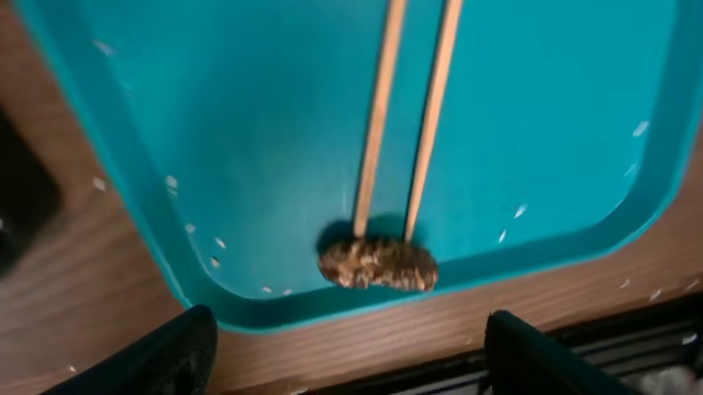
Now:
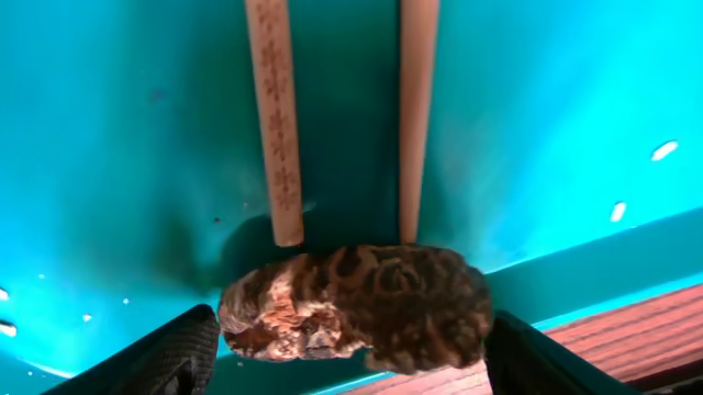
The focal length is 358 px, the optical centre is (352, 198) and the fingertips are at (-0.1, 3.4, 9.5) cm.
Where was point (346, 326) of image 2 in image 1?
[380, 269]
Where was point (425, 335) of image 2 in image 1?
[414, 275]
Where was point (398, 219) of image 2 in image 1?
[404, 232]
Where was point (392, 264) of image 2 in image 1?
[402, 249]
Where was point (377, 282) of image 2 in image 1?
[397, 253]
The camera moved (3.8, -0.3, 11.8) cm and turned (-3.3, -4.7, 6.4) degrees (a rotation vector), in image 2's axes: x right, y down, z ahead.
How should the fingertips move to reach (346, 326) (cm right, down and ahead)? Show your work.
In image 1: (380, 269)
Lens distortion: small
Without the rotation = (380, 269) rotated by (3.3, 4.7, -6.4) degrees = (416, 243)
Parallax in y = 243 - 326 = -83 px
Pixels from centre = 243 - 198 = 45 px
Depth = (focal length · move down - pixels from centre · move ahead) / parallax = (358 · (-0.3) - 45 · 11.8) / (-83) = (-107.4 - 531) / (-83) = -638.4 / (-83) = 7.7 cm
Right of the camera = (x - centre x) · depth / focal length = (346 - 352) · 7.7 / 358 = -0.1 cm
Down from the camera = (y - centre y) · depth / focal length = (326 - 198) · 7.7 / 358 = 2.8 cm
Offset = (right, down, depth) - fingertips = (-0.1, 2.8, 7.7) - (-0.1, 3.4, 9.5) = (0.0, -0.6, -1.8) cm
Between the fingers? maybe
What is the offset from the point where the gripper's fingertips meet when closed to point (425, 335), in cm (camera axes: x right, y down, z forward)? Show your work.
In image 1: (414, 275)
Lens distortion: small
Without the rotation = (414, 275) rotated by (3.3, 4.7, -6.4) degrees = (451, 246)
Parallax in y = 246 - 335 = -89 px
Pixels from centre = 246 - 198 = 48 px
Depth = (focal length · move down - pixels from centre · move ahead) / parallax = (358 · (-0.3) - 48 · 11.8) / (-89) = (-107.4 - 566.4) / (-89) = -673.8 / (-89) = 7.6 cm
Right of the camera = (x - centre x) · depth / focal length = (425 - 352) · 7.6 / 358 = 1.5 cm
Down from the camera = (y - centre y) · depth / focal length = (335 - 198) · 7.6 / 358 = 2.9 cm
Offset = (right, down, depth) - fingertips = (1.5, 2.9, 7.6) - (-0.1, 3.4, 9.5) = (1.6, -0.5, -1.9) cm
Between the fingers? maybe
